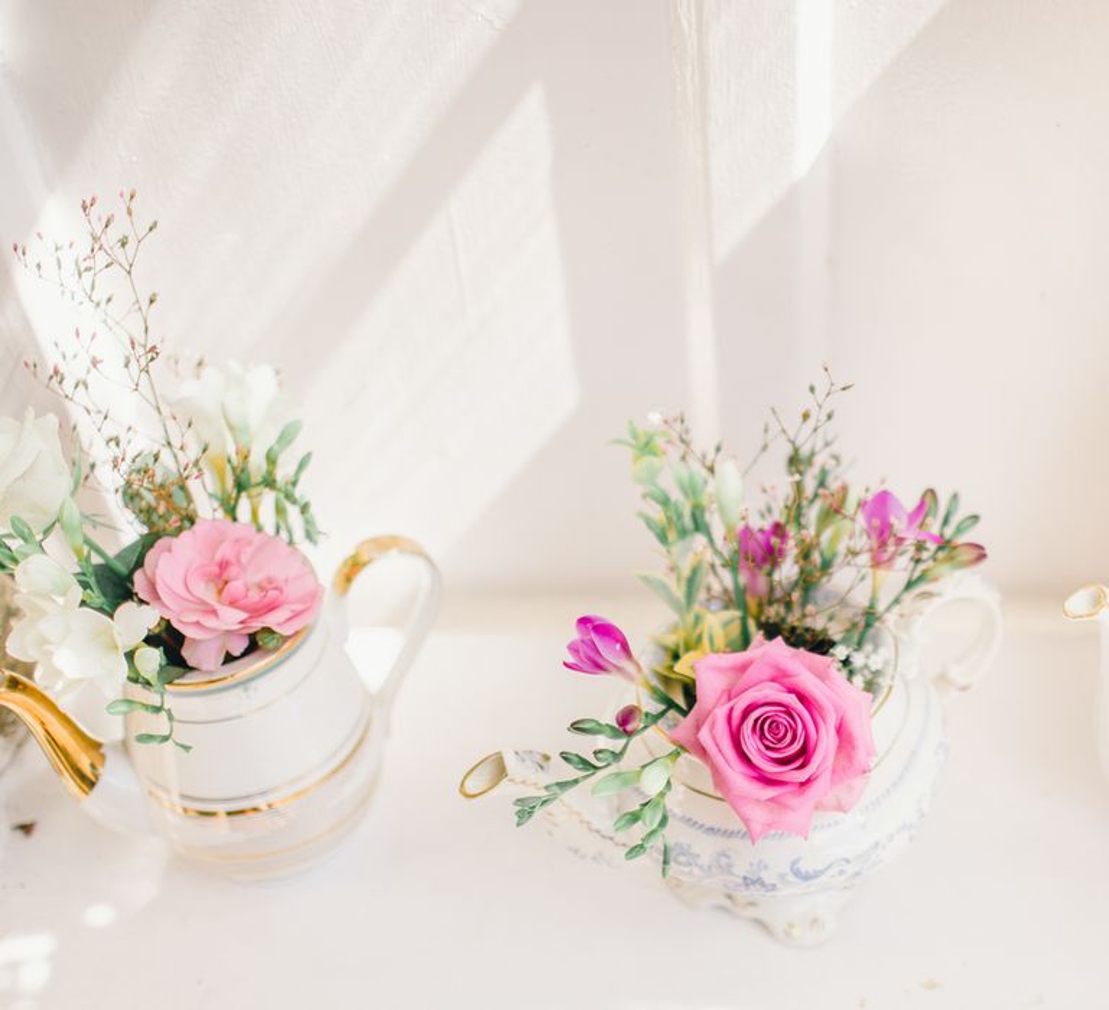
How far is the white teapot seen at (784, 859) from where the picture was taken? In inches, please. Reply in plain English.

Measured from the camera, the white teapot seen at (784, 859) is 26.8 inches away.

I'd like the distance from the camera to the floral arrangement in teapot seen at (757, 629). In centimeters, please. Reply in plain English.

The floral arrangement in teapot seen at (757, 629) sits 73.2 centimeters from the camera.

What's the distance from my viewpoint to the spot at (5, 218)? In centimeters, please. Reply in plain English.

The estimated depth of the spot at (5, 218) from the camera is 77.3 centimeters.

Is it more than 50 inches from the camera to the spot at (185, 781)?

No

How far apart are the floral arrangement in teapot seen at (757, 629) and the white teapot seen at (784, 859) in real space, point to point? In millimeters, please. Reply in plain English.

In the real scene, the floral arrangement in teapot seen at (757, 629) and the white teapot seen at (784, 859) are separated by 98 millimeters, point to point.

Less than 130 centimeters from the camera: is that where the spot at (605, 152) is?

Yes

